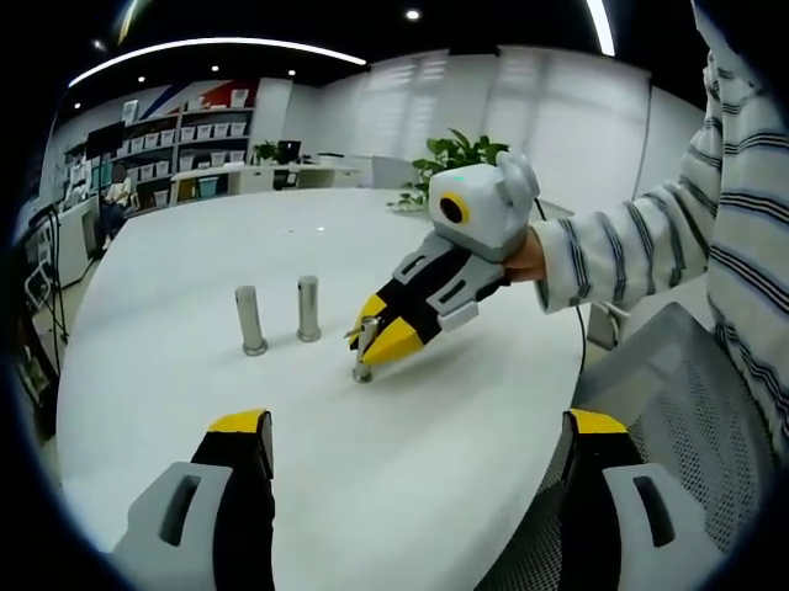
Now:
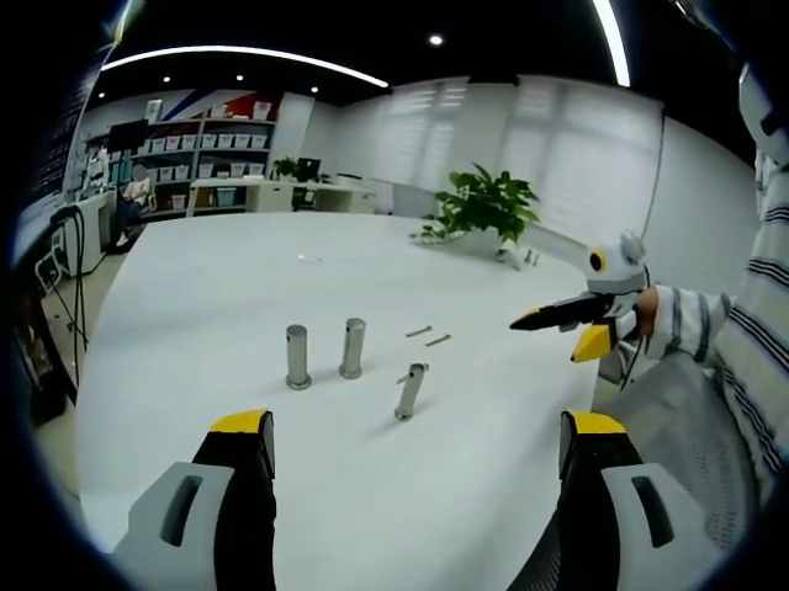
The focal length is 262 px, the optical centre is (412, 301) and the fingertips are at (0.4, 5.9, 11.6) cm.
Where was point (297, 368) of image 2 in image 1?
[251, 333]
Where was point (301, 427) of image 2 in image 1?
[259, 395]
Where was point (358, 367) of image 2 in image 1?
[316, 329]
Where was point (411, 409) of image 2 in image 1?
[370, 370]
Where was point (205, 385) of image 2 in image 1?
[169, 360]
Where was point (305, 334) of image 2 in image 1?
[254, 295]
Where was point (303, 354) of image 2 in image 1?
[255, 317]
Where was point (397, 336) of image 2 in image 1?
[362, 297]
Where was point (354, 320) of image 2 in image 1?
[306, 277]
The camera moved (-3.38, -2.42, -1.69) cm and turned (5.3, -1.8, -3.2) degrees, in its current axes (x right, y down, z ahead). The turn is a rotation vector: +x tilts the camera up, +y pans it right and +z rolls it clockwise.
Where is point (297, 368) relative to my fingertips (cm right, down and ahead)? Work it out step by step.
Match in image 1: (251, 333)
Lens distortion: too large to triangulate
Depth by eye ≈ 22.7 cm
Right of the camera ≈ -10.9 cm
Down from the camera ≈ 6.4 cm
Offset = (right, down, depth) − fingertips = (-10.9, 6.4, 22.7) − (0.4, 5.9, 11.6) = (-11.3, 0.5, 11.1) cm
Between the fingers? no
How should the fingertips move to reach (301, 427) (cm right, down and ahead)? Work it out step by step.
Match in image 1: (259, 395)
Lens distortion: too large to triangulate
Depth by eye ≈ 19.4 cm
Right of the camera ≈ -9.6 cm
Down from the camera ≈ 11.0 cm
Offset = (right, down, depth) − fingertips = (-9.6, 11.0, 19.4) − (0.4, 5.9, 11.6) = (-10.0, 5.1, 7.8) cm
Between the fingers? no
